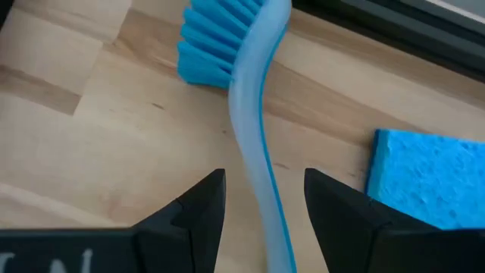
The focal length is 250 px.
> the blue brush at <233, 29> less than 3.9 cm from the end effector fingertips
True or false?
false
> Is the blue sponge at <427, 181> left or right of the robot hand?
right
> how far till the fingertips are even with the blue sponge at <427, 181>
0.023 m
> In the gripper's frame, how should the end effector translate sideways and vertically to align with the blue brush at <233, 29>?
0.016 m to the left, then 0.065 m up
